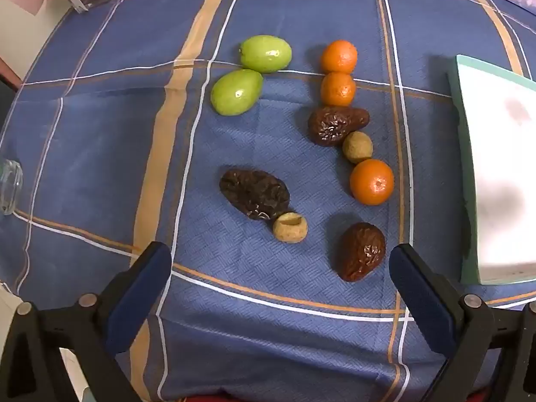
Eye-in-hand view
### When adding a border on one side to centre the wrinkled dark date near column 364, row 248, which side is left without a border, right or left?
left

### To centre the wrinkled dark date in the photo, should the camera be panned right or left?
right

